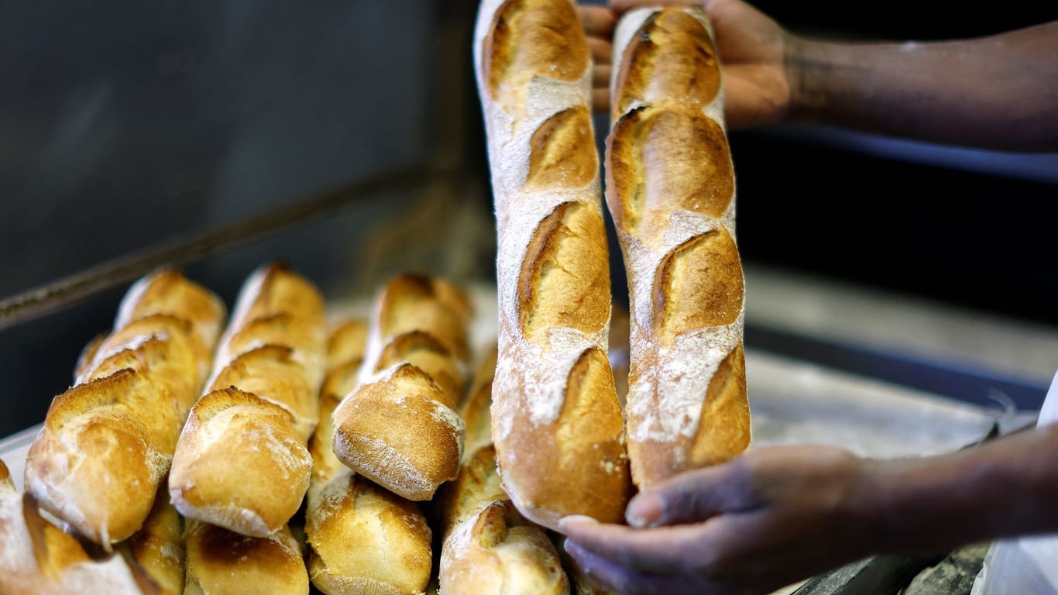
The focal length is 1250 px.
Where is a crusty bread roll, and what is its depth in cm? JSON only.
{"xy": [678, 243], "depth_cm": 89.6}
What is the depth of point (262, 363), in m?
0.975
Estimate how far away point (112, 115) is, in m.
1.165
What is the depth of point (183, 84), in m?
1.222
